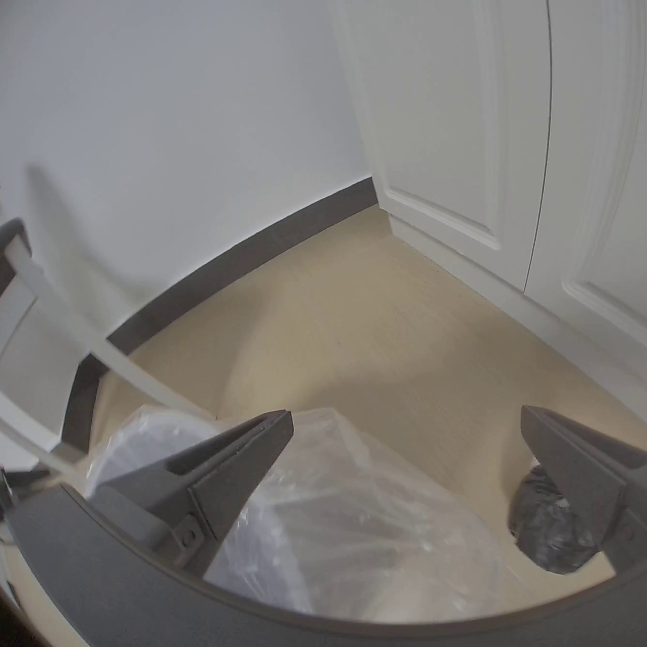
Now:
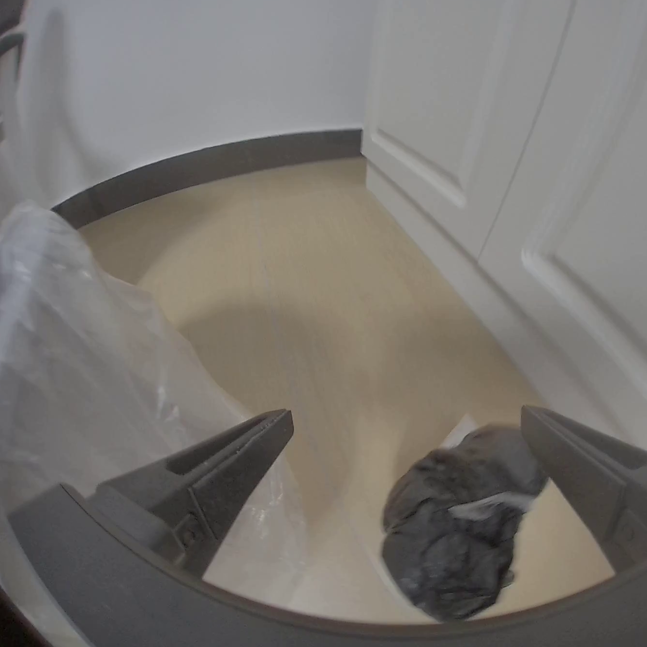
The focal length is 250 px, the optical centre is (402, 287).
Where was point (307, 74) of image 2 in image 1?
[303, 148]
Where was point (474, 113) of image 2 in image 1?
[486, 168]
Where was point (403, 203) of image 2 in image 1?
[437, 247]
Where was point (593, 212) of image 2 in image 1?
[616, 245]
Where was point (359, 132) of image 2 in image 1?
[370, 184]
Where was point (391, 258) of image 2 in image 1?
[443, 302]
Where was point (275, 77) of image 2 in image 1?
[275, 161]
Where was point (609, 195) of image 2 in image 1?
[627, 230]
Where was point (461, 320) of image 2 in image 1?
[522, 342]
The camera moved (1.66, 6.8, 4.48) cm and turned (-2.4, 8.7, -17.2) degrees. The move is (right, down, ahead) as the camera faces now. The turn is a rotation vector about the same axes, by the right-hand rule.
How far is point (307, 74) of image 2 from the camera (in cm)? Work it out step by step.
Same point in image 1: (303, 148)
Lens distortion: too large to triangulate
Depth ≈ 48.4 cm
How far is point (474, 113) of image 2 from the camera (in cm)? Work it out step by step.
Same point in image 1: (486, 168)
Lens distortion: too large to triangulate
Depth ≈ 23.4 cm
